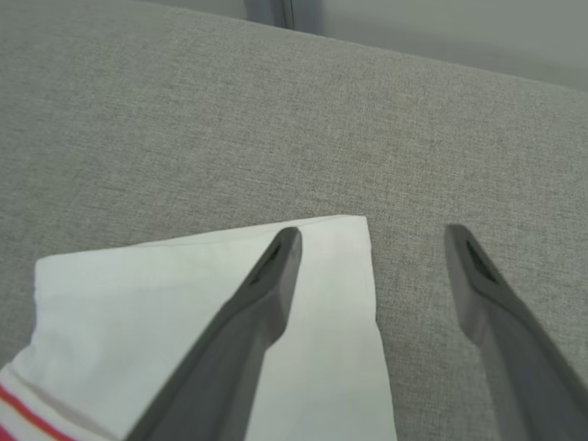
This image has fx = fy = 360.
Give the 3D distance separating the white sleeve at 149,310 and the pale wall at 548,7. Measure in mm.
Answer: 492 millimetres
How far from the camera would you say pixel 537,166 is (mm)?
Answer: 167 millimetres
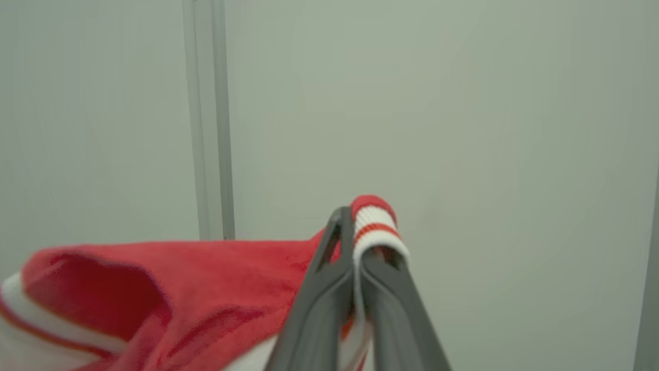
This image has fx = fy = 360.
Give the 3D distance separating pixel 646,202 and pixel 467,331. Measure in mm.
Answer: 327 millimetres
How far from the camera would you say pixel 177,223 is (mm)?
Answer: 954 millimetres
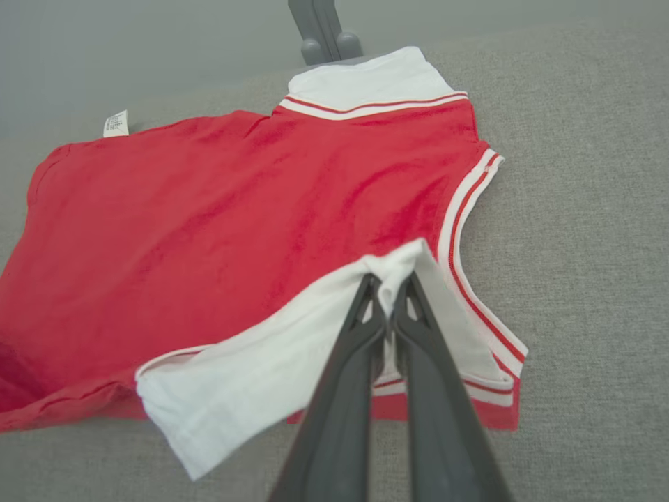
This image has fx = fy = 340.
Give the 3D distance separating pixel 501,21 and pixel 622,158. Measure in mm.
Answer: 454 millimetres
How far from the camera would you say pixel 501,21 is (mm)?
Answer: 524 millimetres
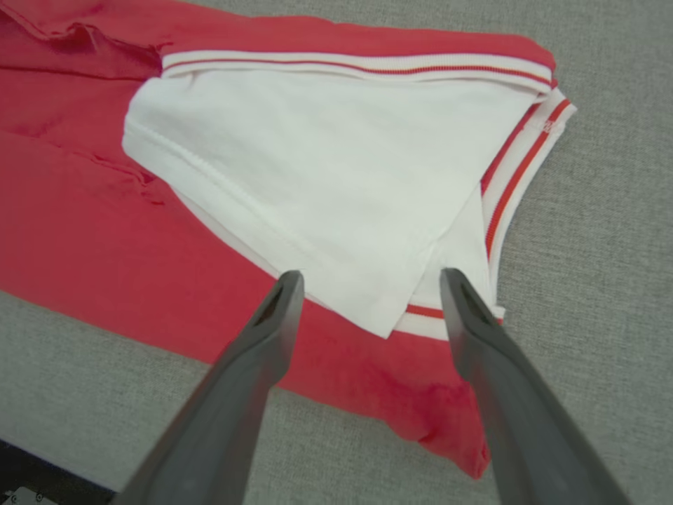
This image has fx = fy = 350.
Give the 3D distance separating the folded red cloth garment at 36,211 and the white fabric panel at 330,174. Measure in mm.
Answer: 161 millimetres
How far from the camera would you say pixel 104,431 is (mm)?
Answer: 168 millimetres
